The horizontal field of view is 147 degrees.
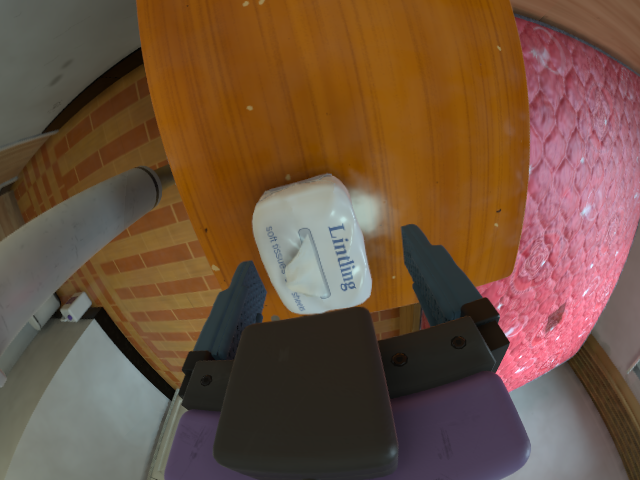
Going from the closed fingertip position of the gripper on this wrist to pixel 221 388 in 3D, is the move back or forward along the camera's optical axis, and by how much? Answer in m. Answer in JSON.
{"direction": "back", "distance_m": 0.094}

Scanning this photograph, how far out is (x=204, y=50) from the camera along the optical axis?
0.164m

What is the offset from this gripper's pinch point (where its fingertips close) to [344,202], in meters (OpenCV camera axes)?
(0.012, -0.042, 0.029)

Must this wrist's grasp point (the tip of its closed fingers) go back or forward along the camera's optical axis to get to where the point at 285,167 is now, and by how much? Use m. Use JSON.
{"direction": "forward", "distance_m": 0.064}

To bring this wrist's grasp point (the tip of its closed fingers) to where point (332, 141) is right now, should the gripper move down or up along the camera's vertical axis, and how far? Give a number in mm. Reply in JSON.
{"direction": "up", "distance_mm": 102}

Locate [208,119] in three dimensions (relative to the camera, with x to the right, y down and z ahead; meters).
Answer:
(-0.103, -0.111, 0.196)

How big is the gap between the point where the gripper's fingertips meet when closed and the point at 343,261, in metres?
0.051

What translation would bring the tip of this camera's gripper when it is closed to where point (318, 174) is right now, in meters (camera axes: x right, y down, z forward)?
(-0.007, -0.074, 0.067)

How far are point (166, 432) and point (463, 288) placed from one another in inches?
97.31

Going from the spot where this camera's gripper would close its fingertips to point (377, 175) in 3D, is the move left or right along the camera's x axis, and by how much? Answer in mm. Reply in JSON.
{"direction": "right", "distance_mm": 48}

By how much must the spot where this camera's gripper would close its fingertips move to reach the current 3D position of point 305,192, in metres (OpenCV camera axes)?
(-0.017, -0.050, 0.032)

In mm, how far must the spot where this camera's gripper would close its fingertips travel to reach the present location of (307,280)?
60

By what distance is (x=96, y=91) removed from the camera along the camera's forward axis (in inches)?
26.18

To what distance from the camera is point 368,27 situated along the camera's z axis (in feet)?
0.524

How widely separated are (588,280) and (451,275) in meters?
1.416

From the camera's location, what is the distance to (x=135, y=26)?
413mm

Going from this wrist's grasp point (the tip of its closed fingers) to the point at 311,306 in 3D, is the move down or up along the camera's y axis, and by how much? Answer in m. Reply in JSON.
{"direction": "down", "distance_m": 0.049}

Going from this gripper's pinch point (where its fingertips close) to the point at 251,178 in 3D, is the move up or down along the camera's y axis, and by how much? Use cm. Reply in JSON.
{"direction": "up", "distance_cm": 7.2}

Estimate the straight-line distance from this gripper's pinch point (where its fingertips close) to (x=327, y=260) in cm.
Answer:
5.1

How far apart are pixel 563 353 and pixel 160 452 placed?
3.166m
